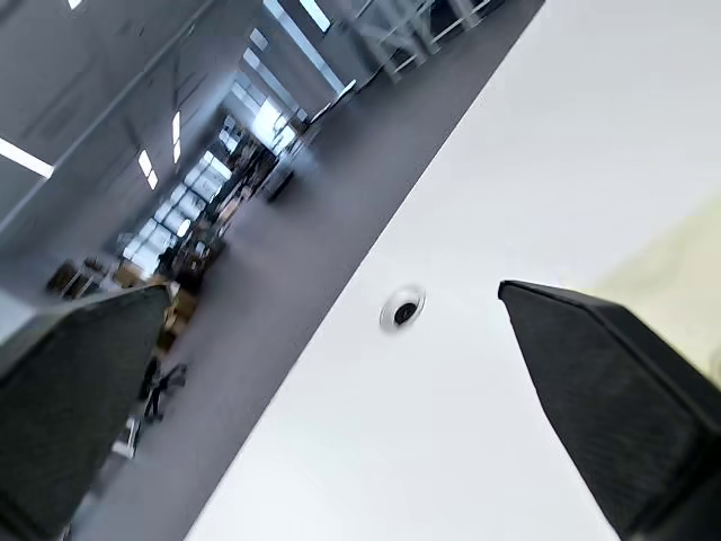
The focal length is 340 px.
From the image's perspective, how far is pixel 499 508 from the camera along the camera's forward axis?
20.6 cm

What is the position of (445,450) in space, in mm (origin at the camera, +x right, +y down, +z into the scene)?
(62, 121, 252)

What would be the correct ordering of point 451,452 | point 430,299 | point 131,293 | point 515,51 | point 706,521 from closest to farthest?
point 706,521 → point 131,293 → point 451,452 → point 430,299 → point 515,51

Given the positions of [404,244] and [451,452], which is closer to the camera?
[451,452]

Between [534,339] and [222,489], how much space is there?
487 millimetres

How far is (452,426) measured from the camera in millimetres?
259

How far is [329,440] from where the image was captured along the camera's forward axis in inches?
13.75

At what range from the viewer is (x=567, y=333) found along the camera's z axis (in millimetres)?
70

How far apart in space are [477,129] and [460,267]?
0.272 m

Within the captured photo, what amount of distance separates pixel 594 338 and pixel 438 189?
1.494 feet

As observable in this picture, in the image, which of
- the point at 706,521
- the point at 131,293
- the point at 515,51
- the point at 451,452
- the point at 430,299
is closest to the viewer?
the point at 706,521

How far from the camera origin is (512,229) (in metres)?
0.337

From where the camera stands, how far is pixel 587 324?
0.063 m

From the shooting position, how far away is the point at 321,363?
0.443m

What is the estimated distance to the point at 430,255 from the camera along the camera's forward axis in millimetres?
409

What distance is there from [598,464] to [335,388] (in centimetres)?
35.0

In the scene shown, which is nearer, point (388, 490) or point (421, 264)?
point (388, 490)

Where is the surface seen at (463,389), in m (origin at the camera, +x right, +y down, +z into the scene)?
(0.081, 0.082, 0.271)

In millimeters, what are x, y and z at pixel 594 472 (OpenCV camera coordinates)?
(43, 34, 63)

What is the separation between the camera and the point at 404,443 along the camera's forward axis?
0.923ft

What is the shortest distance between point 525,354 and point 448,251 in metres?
0.313

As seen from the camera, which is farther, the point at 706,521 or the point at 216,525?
the point at 216,525

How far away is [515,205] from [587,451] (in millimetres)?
333
